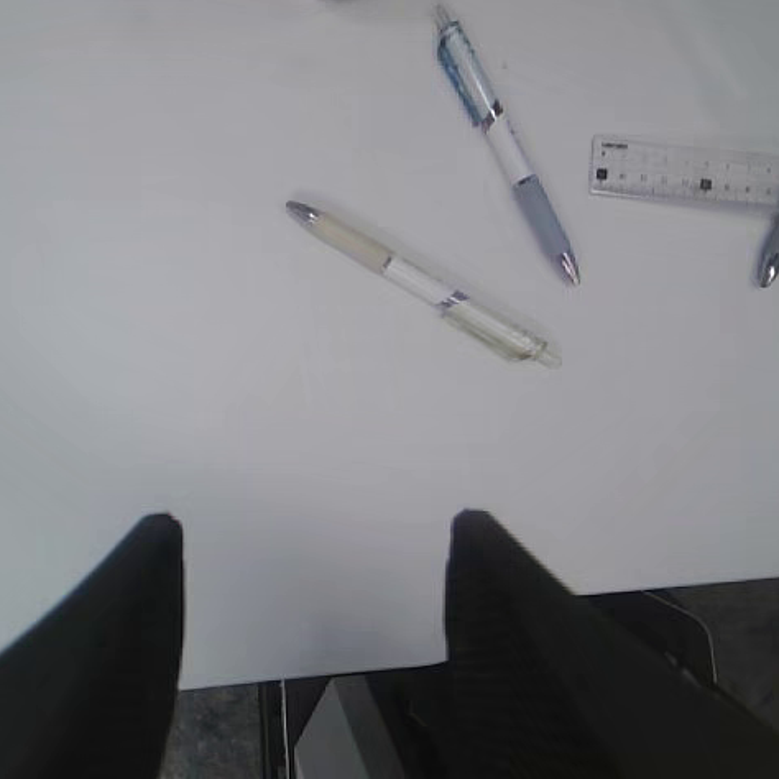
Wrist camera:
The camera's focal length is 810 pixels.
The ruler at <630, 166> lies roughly 0.341 m from the fingertips.
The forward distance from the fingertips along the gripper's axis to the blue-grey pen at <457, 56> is 0.308 m.
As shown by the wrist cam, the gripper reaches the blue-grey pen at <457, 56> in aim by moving up.
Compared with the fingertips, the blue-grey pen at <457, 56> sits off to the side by 0.070 m to the right.
